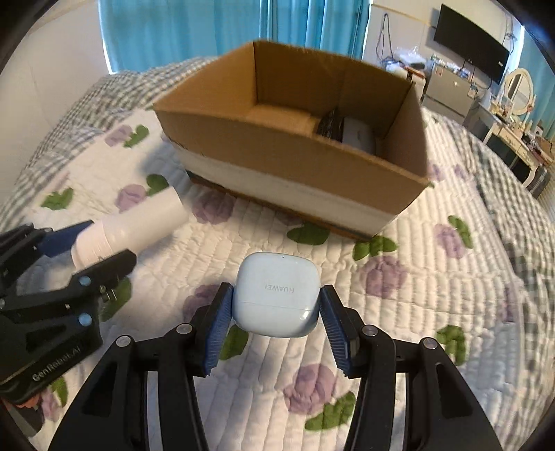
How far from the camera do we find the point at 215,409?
0.121 m

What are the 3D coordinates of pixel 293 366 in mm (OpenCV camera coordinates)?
(13, 107, 148)

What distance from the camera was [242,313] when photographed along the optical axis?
0.329ft

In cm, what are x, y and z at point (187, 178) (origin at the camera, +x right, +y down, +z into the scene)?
(-10.6, -6.4, 23.1)

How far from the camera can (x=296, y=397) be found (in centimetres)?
13.3

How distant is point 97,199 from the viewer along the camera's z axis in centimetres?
17.4

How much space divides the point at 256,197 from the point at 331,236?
84 mm

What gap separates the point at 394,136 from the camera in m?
0.217

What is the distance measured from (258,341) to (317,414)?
8.3cm

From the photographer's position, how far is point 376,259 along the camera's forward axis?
0.187 m

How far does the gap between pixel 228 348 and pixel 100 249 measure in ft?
0.411

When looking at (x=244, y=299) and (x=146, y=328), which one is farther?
(x=146, y=328)

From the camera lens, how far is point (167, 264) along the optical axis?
0.614 ft

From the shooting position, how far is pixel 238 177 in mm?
177

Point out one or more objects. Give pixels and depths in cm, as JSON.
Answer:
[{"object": "pale blue HUAWEI earbud case", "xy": [277, 295], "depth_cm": 10.4}]

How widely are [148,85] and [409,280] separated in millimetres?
528

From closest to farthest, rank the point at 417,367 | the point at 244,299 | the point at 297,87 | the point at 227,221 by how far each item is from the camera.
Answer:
the point at 417,367, the point at 244,299, the point at 227,221, the point at 297,87

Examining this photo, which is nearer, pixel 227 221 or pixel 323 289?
pixel 323 289
